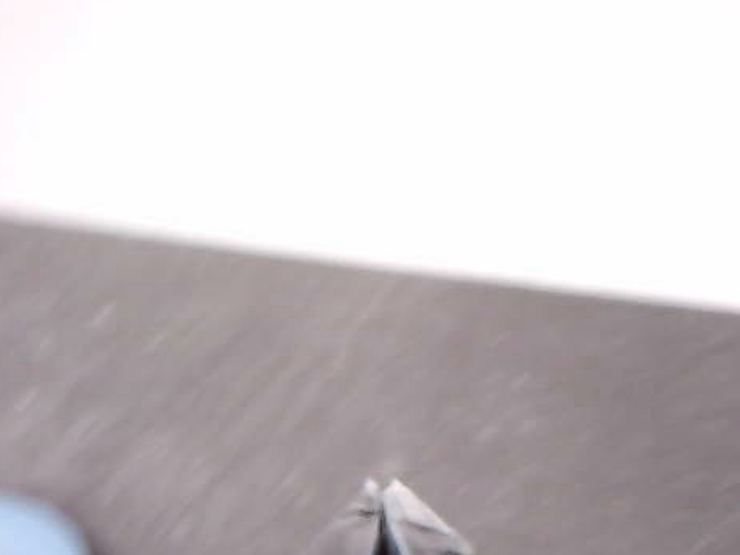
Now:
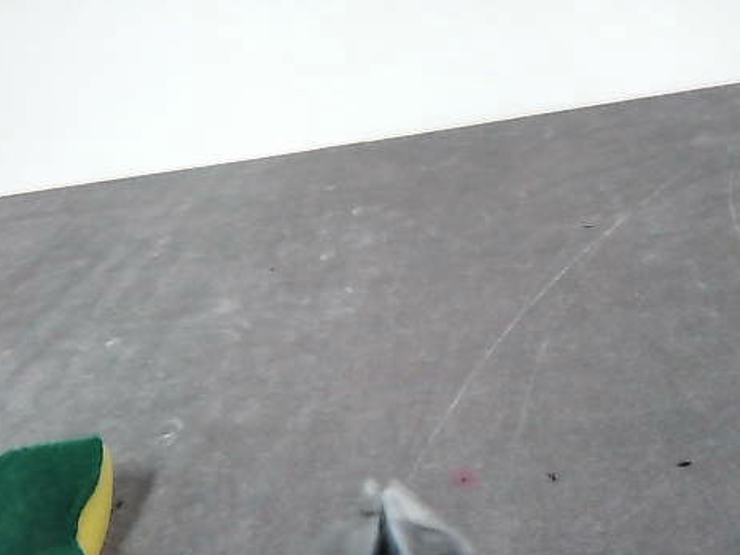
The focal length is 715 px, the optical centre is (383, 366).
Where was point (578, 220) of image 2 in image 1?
[734, 473]
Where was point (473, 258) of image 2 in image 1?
[629, 489]
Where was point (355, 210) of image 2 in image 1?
[520, 382]
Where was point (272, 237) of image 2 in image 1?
[441, 391]
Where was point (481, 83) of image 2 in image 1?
[660, 268]
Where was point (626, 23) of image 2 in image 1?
out of view
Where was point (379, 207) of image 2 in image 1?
[543, 385]
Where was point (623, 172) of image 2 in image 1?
out of view
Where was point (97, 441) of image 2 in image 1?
out of view
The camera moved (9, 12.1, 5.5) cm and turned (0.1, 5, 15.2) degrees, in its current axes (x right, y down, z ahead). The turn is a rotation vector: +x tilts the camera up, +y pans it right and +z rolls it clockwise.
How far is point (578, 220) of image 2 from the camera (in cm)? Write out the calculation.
Same point in image 1: (734, 473)
Lens distortion: small
With the camera's turn undone = (734, 473) rotated by (-0.1, -5, -15.2) degrees = (675, 386)
Shift in y = 386 − 220 = 166 px
Pixels from centre = 386 − 366 = 20 px
Depth = (focal length × move down − pixels from centre × move ahead) / shift = (715 × 12.1 − 20 × 5.5) / 166 = (8651.5 − 110) / 166 = 8541.5 / 166 = 51.5 cm
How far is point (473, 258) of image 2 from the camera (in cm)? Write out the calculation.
Same point in image 1: (629, 489)
Lens distortion: small
With the camera's turn undone = (629, 489) rotated by (-0.1, -5, -15.2) degrees = (585, 428)
Shift in y = 428 − 258 = 170 px
Pixels from centre = 428 − 366 = 62 px
Depth = (focal length × move down − pixels from centre × move ahead) / shift = (715 × 12.1 − 62 × 5.5) / 170 = (8651.5 − 341) / 170 = 8310.5 / 170 = 48.9 cm
